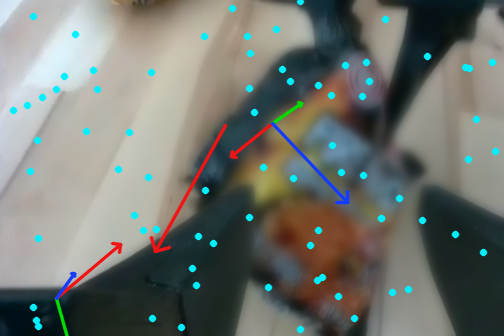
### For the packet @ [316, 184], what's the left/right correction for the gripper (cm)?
Roughly 0.4 cm left.

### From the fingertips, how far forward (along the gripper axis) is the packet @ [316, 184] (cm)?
Estimated 5.3 cm.

